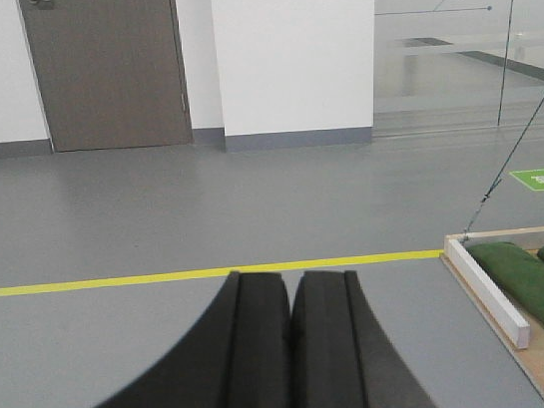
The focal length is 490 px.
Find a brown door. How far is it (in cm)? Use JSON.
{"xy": [101, 56], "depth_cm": 309.9}
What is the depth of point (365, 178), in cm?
262.6
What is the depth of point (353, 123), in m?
3.156
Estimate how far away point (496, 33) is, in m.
3.147
